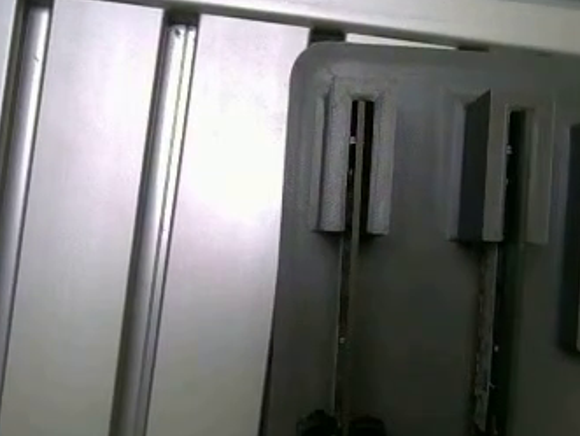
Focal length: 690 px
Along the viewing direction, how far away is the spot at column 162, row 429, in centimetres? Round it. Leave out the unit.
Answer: 18
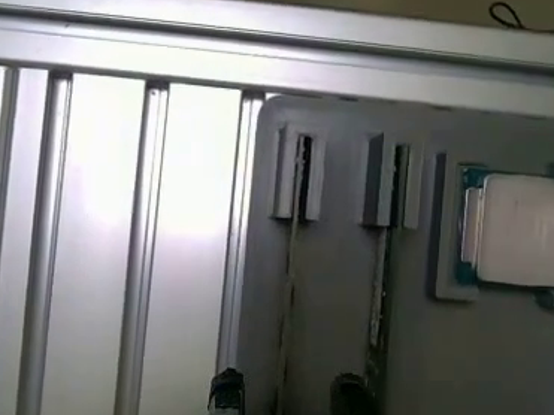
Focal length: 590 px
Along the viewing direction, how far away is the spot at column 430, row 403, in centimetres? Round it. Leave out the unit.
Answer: 24
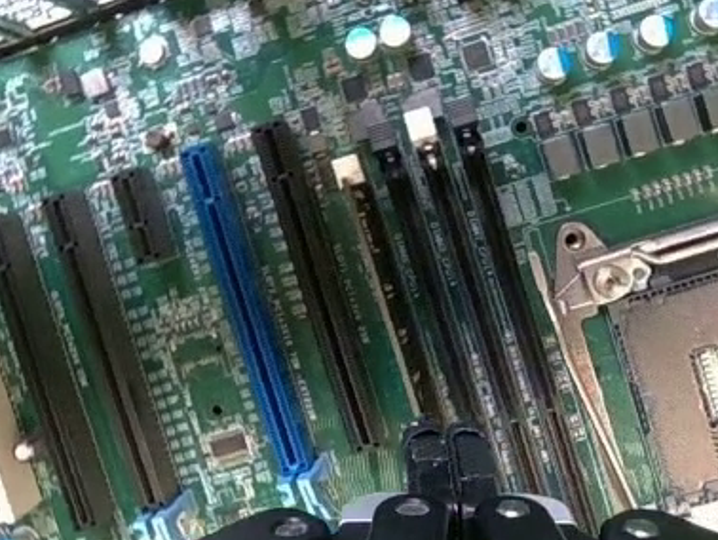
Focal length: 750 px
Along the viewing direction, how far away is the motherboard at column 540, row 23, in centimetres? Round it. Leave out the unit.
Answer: 19
